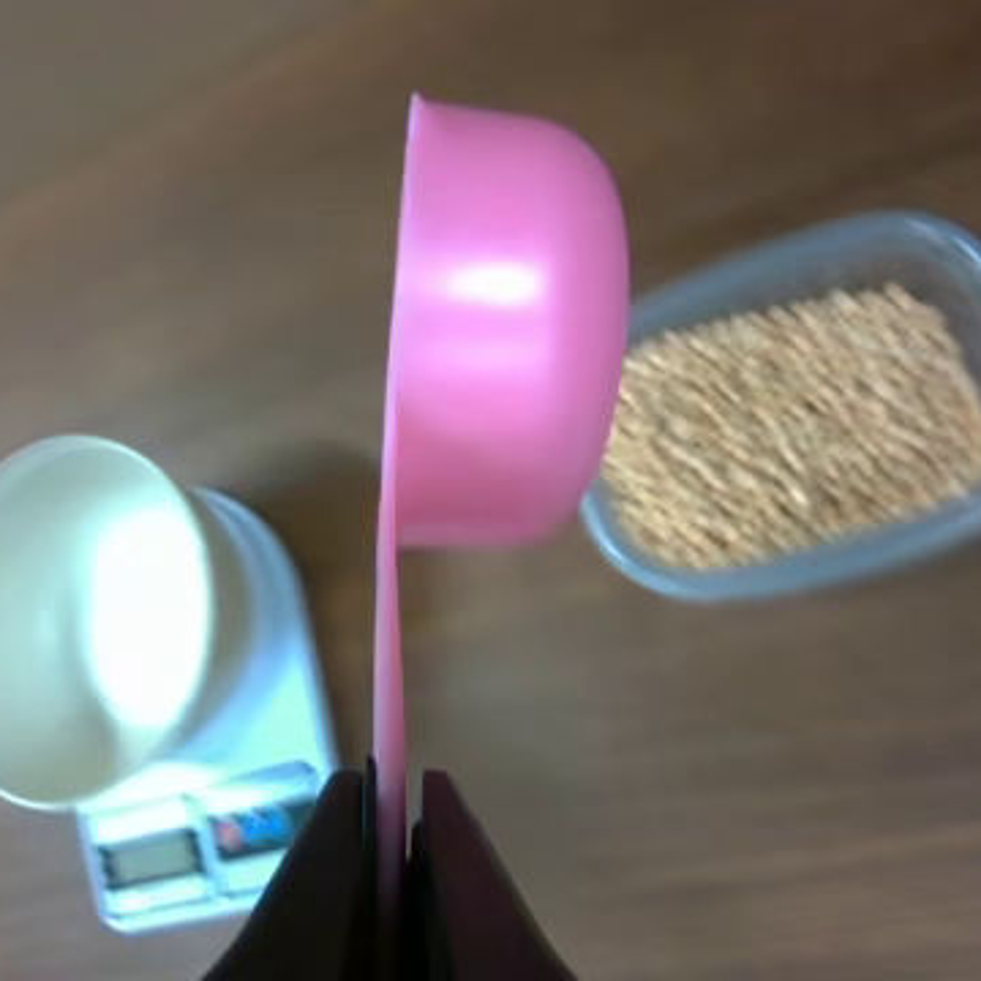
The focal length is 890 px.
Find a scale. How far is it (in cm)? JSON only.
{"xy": [194, 827], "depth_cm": 44.5}
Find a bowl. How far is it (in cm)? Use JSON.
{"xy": [873, 249], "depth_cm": 31.7}
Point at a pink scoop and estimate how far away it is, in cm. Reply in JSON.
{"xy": [508, 303], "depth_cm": 10.5}
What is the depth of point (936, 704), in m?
0.340
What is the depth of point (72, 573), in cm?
46.9
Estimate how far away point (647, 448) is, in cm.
34.2
